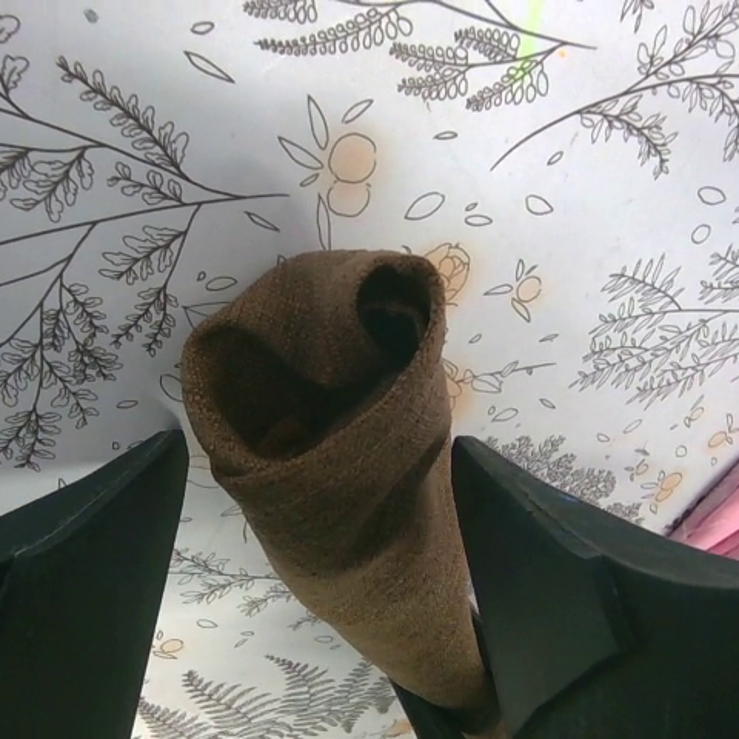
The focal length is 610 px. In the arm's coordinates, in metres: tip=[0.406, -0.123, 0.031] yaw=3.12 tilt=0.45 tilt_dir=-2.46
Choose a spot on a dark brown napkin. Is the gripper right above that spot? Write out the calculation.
Dark brown napkin: pixel (314, 391)
Where the gripper would land: (316, 448)
Error right in the picture ≈ -0.002 m
Error up in the picture ≈ 0.021 m
Picture right, in the arm's axes = (cos(yaw), sin(yaw)) = (cos(3.12), sin(3.12)) = (-1.000, 0.022)
Picture up, in the arm's axes = (-sin(yaw), cos(yaw)) = (-0.022, -1.000)
Move = error right × picture right + error up × picture up = -0.002 × (-1.000, 0.022) + 0.021 × (-0.022, -1.000) = (0.002, -0.021) m
New position = tip + move = (0.406, -0.123) + (0.002, -0.021) = (0.408, -0.144) m
Length of the move = √(0.002² + (-0.021)²) = 0.021 m
Lined up (within 0.02 m)? 0.021 ≥ 0.02, so no
